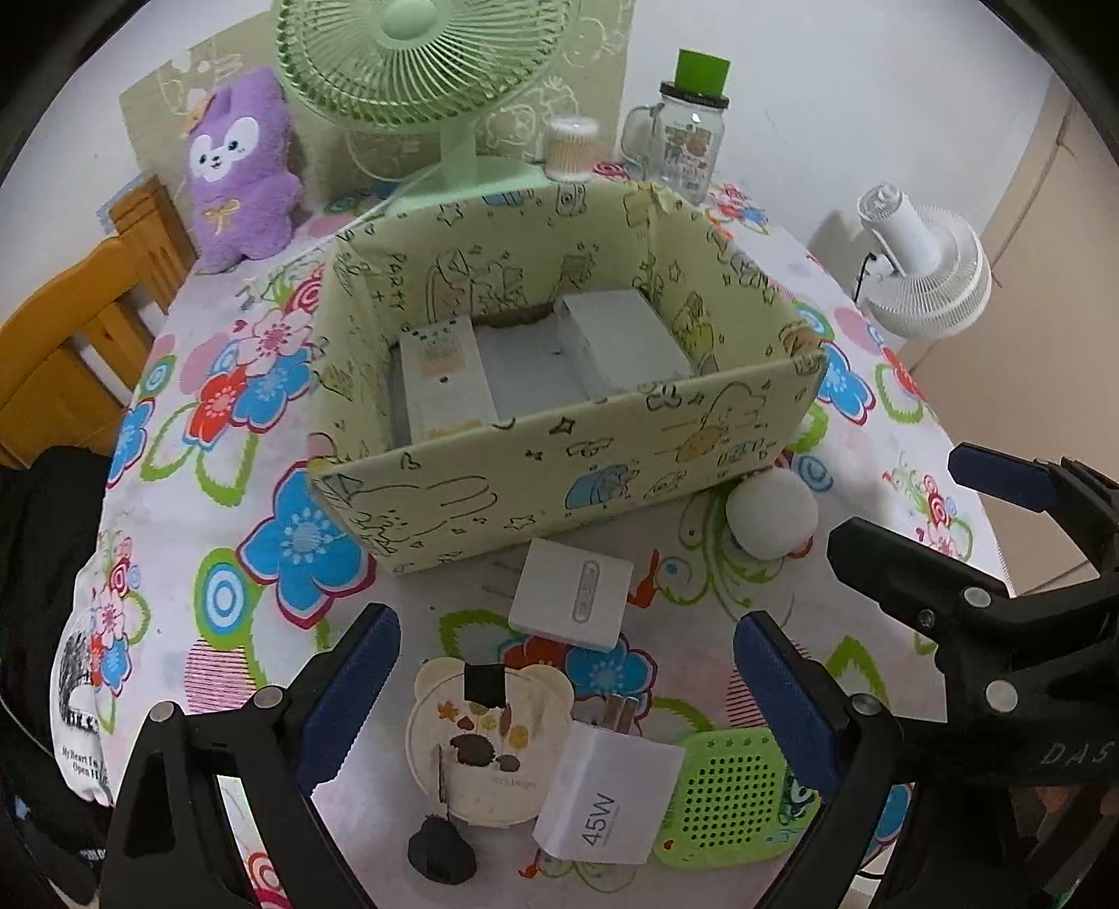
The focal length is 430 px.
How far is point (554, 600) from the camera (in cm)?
17.1
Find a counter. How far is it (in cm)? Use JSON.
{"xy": [875, 434], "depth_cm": 25.8}
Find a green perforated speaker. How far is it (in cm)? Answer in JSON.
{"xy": [728, 798], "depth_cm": 14.8}
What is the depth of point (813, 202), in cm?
54.6
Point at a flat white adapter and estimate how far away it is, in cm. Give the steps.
Location: (571, 595)
Opposite edges: (518, 582), (624, 609)
Size in pixels = √((624 - 518)² + (609 - 582)²) = 109 px
Actual size ≈ 4.5 cm
Distance = focal length × actual size / size in pixels = 430 × 4.5 / 109 = 17.8 cm
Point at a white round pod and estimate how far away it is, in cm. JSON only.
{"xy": [770, 514], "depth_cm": 20.1}
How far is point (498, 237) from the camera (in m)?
0.202
